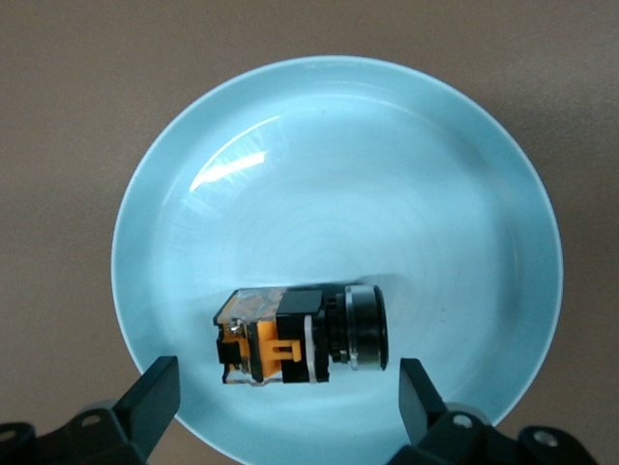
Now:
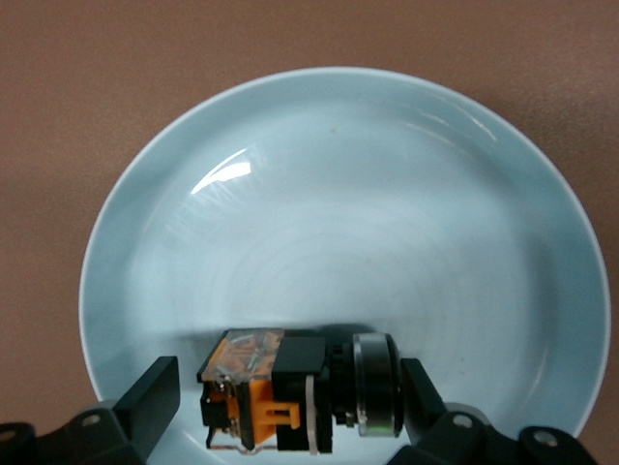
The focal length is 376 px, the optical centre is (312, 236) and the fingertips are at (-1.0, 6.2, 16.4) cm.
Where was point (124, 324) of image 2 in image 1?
[149, 287]
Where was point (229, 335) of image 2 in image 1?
[239, 293]
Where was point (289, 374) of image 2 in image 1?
[291, 316]
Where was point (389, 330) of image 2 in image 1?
[377, 283]
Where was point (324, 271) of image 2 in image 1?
[320, 236]
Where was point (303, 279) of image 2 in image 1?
[302, 243]
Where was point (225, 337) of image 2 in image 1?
[236, 294]
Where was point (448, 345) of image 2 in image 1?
[430, 297]
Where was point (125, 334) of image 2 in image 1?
[150, 297]
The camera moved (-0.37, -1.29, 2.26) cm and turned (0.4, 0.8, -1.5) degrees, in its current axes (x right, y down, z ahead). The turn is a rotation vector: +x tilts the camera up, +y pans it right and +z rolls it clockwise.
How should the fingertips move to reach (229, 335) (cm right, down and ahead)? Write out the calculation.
In image 1: (239, 293)
Lens distortion: small
Corrected for the turn = (239, 293) rotated by (-0.4, -0.8, 1.5) degrees = (232, 294)
Parallax in y = 294 − 335 = -41 px
Pixels from centre = 294 − 236 = 58 px
Depth = (focal length × move down − pixels from centre × move ahead) / parallax = (376 × (-1.29) − 58 × 2.26) / (-41) = (-485.04 − 131.08) / (-41) = -616.12 / (-41) = 15.0 cm
Right of the camera = (x − centre x) × depth / focal length = (229 − 312) × 15.0 / 376 = -3.3 cm
Down from the camera = (y − centre y) × depth / focal length = (335 − 236) × 15.0 / 376 = 3.9 cm
From the fingertips = (right, down, depth) − fingertips = (-3.3, 3.9, 15.0) − (-1.0, 6.2, 16.4) = (-2.3, -2.3, -1.4) cm
Would the fingertips close on that exact spot? no
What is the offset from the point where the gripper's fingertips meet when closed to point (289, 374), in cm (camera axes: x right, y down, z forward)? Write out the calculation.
In image 1: (291, 316)
Lens distortion: small
Corrected for the turn = (291, 316) rotated by (-0.4, -0.8, 1.5) degrees = (284, 318)
Parallax in y = 318 − 374 = -56 px
Pixels from centre = 318 − 236 = 82 px
Depth = (focal length × move down − pixels from centre × move ahead) / parallax = (376 × (-1.29) − 82 × 2.26) / (-56) = (-485.04 − 185.32) / (-56) = -670.36 / (-56) = 12.0 cm
Right of the camera = (x − centre x) × depth / focal length = (289 − 312) × 12.0 / 376 = -0.7 cm
Down from the camera = (y − centre y) × depth / focal length = (374 − 236) × 12.0 / 376 = 4.4 cm
From the fingertips = (right, down, depth) − fingertips = (-0.7, 4.4, 12.0) − (-1.0, 6.2, 16.4) = (0.3, -1.8, -4.4) cm
Would the fingertips close on that exact spot? no
